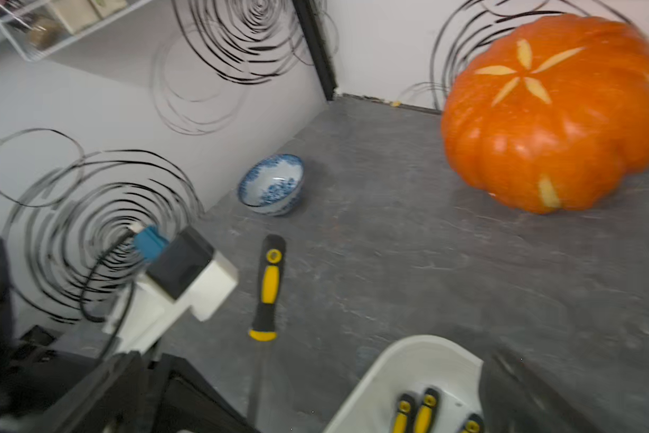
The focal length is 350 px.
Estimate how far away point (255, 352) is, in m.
0.428
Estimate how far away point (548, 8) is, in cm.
47.3
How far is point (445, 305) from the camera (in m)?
0.391
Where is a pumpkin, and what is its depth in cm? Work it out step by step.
Location: (560, 107)
Endpoints: (505, 36), (611, 190)
Apparent size = sqrt((611 - 505)**2 + (190 - 36)**2) = 187 px
Actual size ~ 19.9 cm
Depth = focal length * actual size / apparent size = 350 * 19.9 / 187 = 37.2 cm
